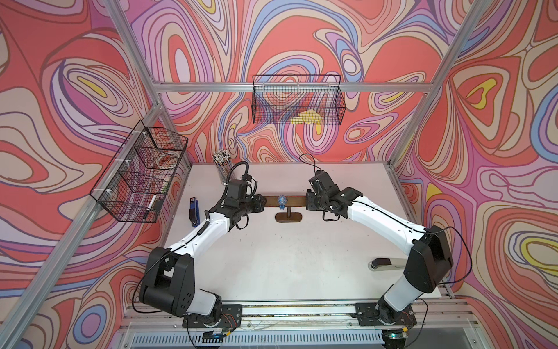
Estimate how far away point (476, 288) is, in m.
0.732
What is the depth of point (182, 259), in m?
0.439
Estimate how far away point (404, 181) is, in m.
1.167
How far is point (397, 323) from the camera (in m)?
0.726
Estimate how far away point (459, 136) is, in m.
0.793
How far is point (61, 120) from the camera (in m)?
0.541
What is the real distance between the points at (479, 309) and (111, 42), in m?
1.534
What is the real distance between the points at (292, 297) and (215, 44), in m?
0.997
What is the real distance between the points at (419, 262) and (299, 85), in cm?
75.9
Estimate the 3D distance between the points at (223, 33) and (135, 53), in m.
0.333
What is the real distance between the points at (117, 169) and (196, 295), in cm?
47.4
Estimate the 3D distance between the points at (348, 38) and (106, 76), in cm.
85.0
